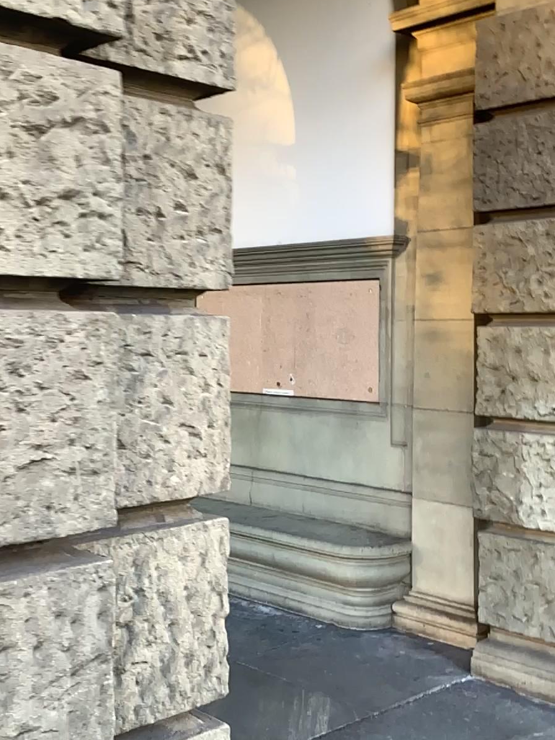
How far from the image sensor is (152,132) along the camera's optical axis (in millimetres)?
2293

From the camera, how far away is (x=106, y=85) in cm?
202

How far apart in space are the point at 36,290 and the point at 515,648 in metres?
3.52

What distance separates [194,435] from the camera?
2429 millimetres

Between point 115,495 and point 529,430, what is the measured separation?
304 cm

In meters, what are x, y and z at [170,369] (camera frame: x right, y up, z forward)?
(-0.25, 0.00, 2.35)

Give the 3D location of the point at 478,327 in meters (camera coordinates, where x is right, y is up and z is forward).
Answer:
(1.01, 0.21, 4.95)

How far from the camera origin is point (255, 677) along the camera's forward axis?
4.92m

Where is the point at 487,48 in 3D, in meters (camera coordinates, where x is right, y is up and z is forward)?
(1.04, 1.59, 4.80)

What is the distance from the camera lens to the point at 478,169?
493 cm

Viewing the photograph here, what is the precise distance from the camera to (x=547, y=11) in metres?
4.55

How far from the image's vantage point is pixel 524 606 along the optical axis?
4765 millimetres

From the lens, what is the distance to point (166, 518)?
8.09 ft

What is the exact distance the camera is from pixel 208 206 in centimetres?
244

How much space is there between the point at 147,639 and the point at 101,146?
1.14 metres
